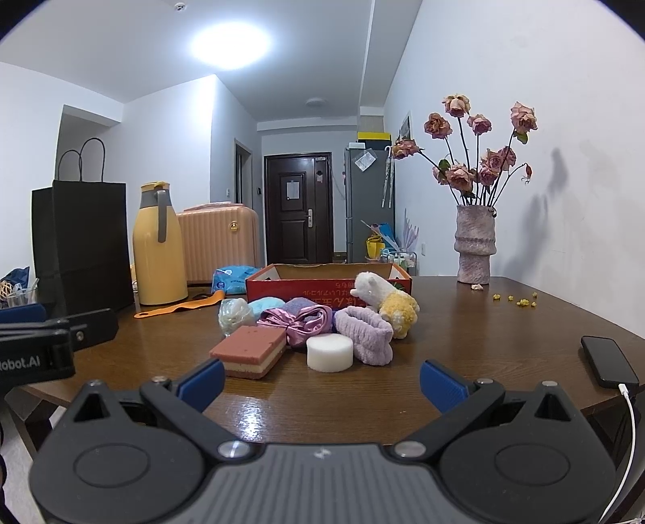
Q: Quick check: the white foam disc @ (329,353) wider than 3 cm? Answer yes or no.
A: Yes
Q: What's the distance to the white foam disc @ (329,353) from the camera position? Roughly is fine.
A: Roughly 0.35 m
